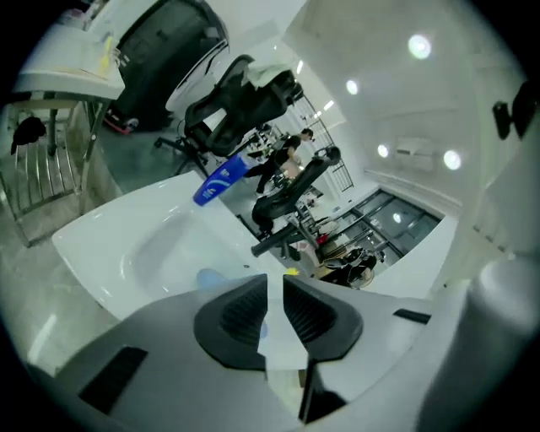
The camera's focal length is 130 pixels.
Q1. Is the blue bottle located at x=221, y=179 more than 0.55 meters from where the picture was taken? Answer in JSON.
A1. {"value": false}

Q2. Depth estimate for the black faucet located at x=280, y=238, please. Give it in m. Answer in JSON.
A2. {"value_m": 0.42}

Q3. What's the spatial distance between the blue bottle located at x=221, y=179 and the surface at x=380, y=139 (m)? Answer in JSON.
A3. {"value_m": 6.37}

